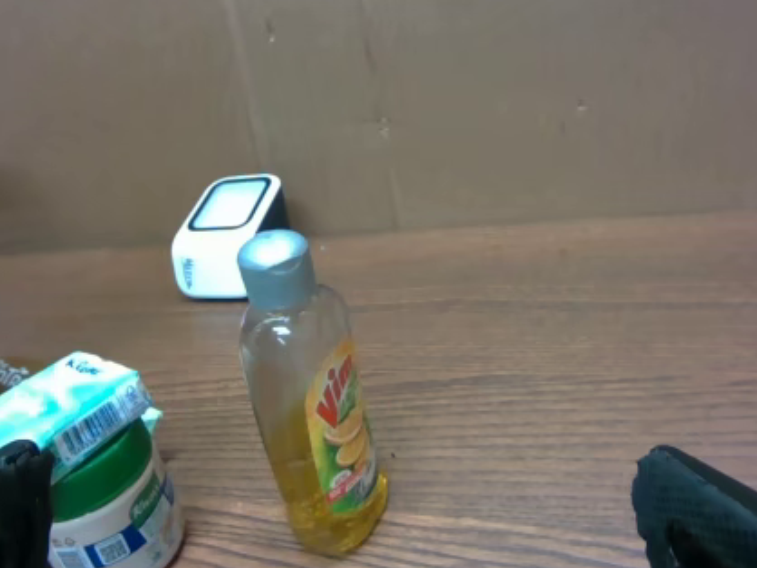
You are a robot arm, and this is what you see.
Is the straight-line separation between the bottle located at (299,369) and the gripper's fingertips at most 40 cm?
yes

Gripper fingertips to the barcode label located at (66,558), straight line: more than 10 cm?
yes

